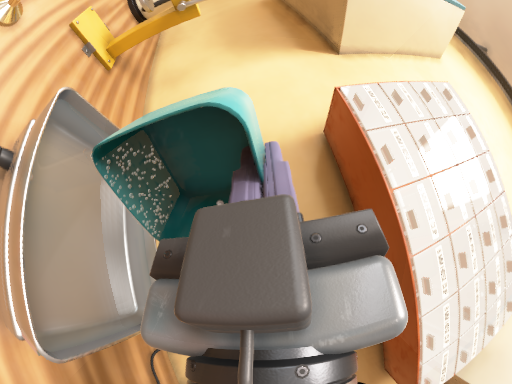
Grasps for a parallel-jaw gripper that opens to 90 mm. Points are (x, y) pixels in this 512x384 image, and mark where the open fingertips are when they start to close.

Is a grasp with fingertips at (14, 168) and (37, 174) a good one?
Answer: Yes

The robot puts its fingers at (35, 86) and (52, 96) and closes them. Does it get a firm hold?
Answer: No

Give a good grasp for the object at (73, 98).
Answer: [[7, 194], [34, 203]]

